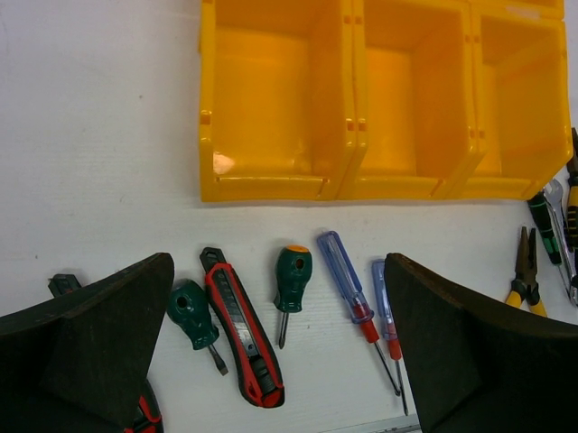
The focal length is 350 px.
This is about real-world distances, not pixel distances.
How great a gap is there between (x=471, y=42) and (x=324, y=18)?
13.6 cm

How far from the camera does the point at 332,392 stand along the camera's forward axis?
35.0 centimetres

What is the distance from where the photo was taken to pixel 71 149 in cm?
28.9

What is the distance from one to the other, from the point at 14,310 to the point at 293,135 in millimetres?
276

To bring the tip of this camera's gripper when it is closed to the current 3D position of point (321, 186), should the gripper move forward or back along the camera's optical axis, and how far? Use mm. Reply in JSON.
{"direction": "forward", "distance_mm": 159}

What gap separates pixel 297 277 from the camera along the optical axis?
0.312 metres

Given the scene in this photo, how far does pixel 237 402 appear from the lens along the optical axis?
32.3 centimetres

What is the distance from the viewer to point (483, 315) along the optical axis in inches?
3.12

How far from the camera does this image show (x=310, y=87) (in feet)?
1.139

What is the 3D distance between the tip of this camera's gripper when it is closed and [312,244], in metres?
0.201

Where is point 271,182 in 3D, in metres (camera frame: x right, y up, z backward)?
(-0.017, 0.032, -0.295)

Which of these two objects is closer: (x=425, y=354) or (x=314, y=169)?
(x=425, y=354)

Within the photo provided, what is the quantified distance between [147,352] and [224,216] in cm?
20.6

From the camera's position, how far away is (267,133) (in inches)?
13.21

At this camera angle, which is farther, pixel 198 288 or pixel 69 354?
pixel 198 288

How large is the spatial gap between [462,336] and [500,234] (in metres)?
0.395

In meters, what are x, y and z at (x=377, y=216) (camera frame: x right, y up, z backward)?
(0.091, 0.005, -0.370)

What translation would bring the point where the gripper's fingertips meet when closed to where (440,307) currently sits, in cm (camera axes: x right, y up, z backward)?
(4.6, -0.7, 5.5)

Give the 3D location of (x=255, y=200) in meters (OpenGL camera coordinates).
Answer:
(-0.034, 0.019, -0.333)

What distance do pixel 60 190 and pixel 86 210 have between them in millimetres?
25

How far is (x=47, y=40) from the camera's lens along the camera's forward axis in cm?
28.7

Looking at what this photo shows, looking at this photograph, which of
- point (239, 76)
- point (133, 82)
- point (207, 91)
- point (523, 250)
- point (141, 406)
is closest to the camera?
point (207, 91)

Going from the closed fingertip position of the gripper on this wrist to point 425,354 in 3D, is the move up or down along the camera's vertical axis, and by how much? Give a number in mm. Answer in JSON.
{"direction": "down", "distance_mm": 24}

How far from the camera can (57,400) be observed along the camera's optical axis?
7.7 centimetres

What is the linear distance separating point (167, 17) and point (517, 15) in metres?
0.330

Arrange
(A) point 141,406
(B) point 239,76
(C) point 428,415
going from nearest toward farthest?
(C) point 428,415 → (A) point 141,406 → (B) point 239,76
